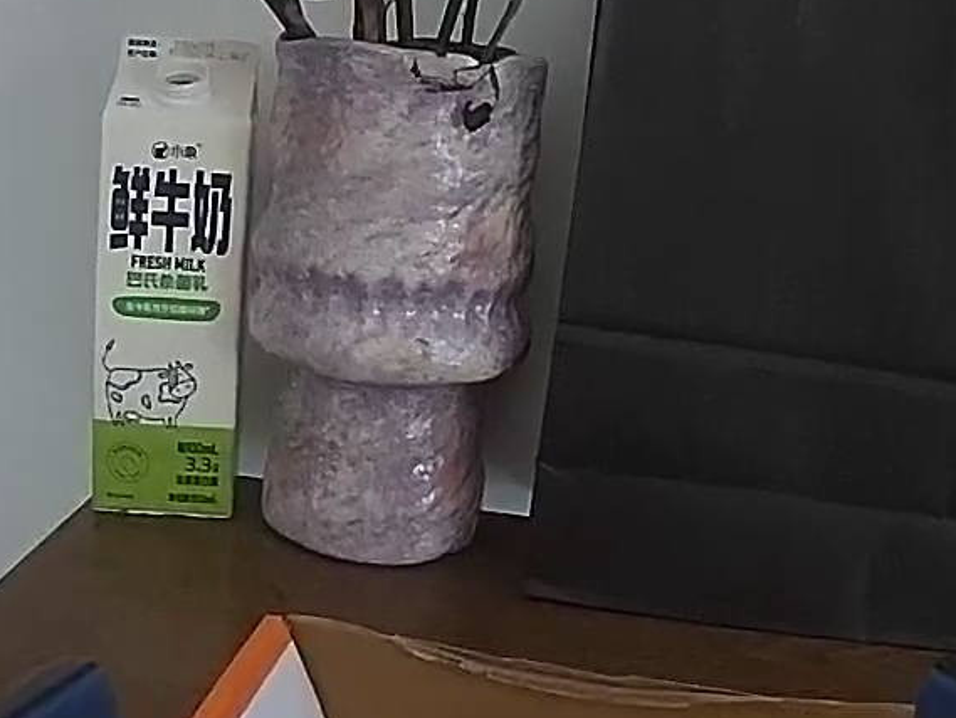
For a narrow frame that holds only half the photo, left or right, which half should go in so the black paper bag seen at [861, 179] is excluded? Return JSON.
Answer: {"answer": "left"}
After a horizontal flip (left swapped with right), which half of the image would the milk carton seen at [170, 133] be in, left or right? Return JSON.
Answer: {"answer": "right"}
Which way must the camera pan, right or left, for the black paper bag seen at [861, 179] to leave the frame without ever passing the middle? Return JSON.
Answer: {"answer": "left"}
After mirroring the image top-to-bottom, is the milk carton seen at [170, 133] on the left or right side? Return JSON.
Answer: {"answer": "left"}
